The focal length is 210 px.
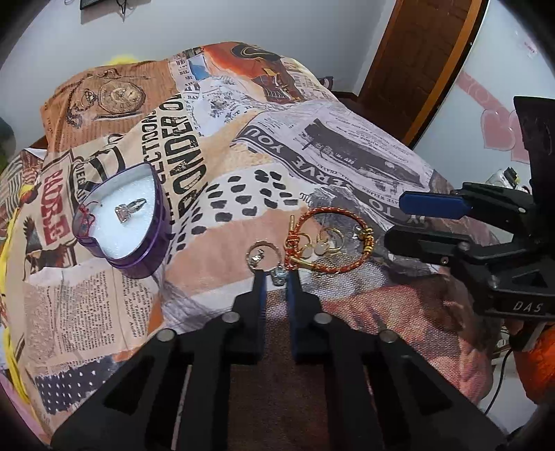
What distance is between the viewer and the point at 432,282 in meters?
0.12

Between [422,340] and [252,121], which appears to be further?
[252,121]

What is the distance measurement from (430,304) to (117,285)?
0.23m

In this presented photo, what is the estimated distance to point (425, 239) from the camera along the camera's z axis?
98 mm

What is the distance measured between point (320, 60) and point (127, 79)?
1.61m

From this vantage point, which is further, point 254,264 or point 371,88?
point 371,88

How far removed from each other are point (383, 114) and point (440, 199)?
2022 mm

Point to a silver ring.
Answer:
(129, 209)

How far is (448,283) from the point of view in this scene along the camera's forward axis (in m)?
0.11

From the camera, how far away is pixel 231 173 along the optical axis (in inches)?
6.67

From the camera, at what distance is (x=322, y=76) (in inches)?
61.32

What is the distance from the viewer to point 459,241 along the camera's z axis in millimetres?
82

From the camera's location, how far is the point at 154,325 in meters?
0.11

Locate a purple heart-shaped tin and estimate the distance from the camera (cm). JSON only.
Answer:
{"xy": [139, 257], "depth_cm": 12.9}

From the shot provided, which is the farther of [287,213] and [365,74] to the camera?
[365,74]

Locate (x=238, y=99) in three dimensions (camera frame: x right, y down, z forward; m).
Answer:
(-0.071, -0.219, 0.327)

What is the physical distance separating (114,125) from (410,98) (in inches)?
77.51

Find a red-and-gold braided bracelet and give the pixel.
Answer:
(347, 265)

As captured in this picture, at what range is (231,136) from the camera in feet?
0.71

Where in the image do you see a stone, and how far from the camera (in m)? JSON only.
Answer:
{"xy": [278, 276], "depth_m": 0.125}

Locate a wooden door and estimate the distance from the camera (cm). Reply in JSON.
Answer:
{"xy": [413, 69], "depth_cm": 115.1}

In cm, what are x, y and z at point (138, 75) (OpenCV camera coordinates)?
(-40.1, -42.8, 40.1)
